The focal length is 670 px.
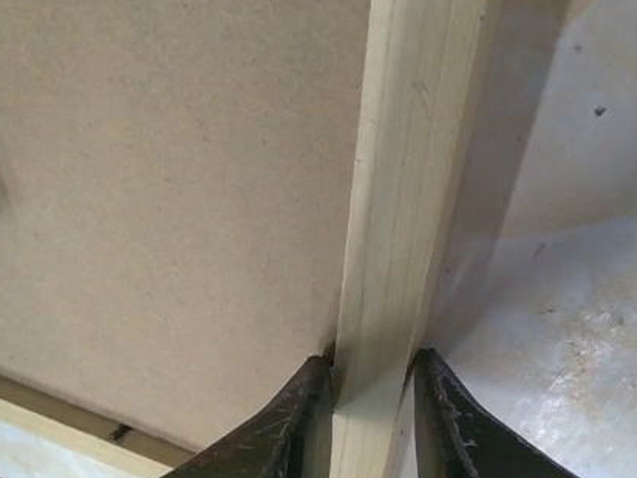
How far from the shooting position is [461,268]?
0.13 metres

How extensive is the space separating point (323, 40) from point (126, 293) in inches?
3.54

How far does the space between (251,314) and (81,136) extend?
2.00 inches

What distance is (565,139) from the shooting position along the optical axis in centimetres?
10.3

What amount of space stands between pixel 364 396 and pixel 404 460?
1.61 inches

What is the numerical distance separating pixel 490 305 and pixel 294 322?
43 mm

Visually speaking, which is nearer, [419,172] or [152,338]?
[419,172]

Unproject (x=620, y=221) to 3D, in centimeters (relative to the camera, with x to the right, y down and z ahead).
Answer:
(5.1, -0.3, 10.8)

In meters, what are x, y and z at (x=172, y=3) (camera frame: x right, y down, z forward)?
(-0.023, -0.038, 0.112)

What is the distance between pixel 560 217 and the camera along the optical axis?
0.367ft

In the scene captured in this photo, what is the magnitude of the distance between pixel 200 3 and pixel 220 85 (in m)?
0.01

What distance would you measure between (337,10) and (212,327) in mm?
86

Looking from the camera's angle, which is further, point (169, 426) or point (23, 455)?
point (23, 455)

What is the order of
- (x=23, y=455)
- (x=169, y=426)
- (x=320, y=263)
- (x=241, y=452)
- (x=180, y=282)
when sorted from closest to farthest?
(x=241, y=452), (x=320, y=263), (x=180, y=282), (x=169, y=426), (x=23, y=455)

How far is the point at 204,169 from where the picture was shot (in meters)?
0.13

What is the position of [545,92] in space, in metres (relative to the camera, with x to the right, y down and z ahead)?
(0.035, -0.023, 0.100)

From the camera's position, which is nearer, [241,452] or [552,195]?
[241,452]

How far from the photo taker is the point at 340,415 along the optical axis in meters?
0.15

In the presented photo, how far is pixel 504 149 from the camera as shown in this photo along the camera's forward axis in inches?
4.28

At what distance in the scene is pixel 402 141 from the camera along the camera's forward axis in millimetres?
102

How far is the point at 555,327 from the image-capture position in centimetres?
12.7

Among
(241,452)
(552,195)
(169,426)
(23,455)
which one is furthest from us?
(23,455)

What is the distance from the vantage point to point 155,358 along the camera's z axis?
7.07 inches
